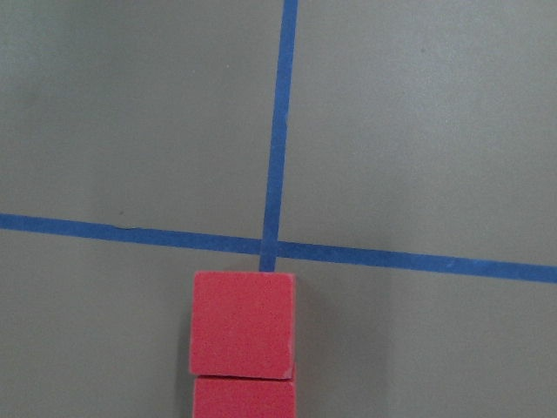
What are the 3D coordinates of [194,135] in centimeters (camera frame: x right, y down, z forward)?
(-5.6, -4.8, 26.7)

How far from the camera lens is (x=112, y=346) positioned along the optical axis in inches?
9.81

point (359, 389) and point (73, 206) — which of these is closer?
point (359, 389)

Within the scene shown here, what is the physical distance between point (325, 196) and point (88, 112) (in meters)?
0.173

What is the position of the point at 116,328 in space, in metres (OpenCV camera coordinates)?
(-0.102, 0.076, 0.251)

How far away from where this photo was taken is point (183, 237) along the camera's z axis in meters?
0.257

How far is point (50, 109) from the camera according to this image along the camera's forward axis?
280 mm

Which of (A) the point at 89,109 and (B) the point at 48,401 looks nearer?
(B) the point at 48,401

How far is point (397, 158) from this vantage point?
0.830 feet

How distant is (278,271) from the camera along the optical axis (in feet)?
0.814

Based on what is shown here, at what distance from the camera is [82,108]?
0.911 ft

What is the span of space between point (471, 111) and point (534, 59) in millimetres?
54

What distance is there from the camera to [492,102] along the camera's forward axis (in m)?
0.253

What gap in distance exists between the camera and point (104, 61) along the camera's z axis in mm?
282

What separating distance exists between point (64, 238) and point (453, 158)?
10.04 inches

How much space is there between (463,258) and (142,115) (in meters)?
0.226

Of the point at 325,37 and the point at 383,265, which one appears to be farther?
the point at 325,37

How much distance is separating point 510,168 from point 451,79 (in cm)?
6.7

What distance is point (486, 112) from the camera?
253 millimetres

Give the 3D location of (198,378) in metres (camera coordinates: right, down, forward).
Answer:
(-0.039, 0.083, 0.196)

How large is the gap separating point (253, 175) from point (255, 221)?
0.099 ft
